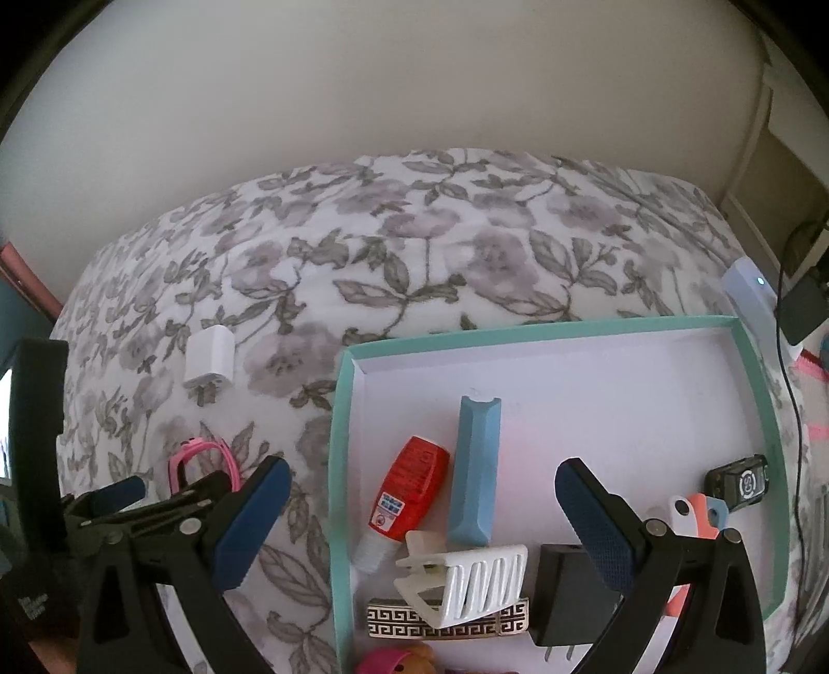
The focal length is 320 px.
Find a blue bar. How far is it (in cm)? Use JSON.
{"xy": [474, 467], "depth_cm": 12.4}
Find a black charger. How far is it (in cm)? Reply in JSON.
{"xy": [557, 597], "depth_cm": 10.3}
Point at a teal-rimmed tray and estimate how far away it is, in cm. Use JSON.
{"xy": [342, 467], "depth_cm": 15.3}
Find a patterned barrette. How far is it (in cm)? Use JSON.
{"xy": [394, 620], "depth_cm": 11.7}
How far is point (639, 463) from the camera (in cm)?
14.8
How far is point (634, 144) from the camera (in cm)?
28.6
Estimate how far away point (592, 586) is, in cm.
10.1
